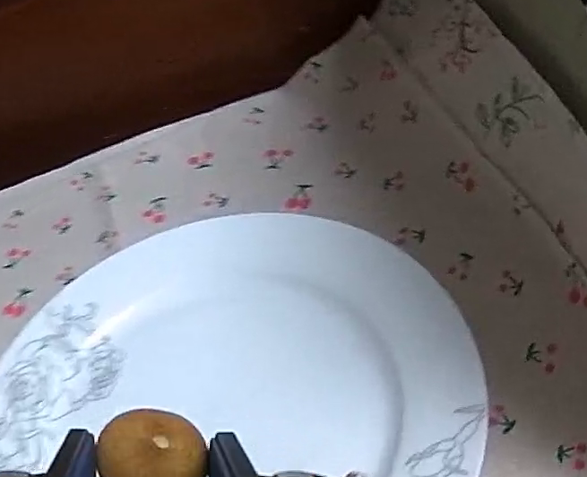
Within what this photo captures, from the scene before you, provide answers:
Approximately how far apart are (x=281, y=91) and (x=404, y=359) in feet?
0.66

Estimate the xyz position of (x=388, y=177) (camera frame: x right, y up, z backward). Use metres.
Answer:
(0.047, 0.030, -0.328)

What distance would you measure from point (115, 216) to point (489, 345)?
0.672 ft

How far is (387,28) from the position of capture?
0.36 m

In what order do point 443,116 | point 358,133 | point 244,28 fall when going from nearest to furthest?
point 443,116
point 358,133
point 244,28

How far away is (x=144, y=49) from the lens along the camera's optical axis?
15.01 inches

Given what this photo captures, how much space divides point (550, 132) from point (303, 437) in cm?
14.4

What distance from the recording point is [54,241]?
347mm

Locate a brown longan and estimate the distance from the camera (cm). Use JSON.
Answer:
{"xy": [154, 459], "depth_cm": 13.3}

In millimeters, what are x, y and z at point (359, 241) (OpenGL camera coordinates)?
(29, -1, -287)

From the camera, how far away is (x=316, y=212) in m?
0.33

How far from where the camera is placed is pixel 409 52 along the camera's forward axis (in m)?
0.33

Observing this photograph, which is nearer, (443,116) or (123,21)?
(443,116)

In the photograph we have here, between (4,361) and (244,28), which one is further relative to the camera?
(244,28)

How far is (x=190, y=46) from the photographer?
1.264 ft

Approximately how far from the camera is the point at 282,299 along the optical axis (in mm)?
284

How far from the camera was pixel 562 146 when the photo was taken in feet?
0.75
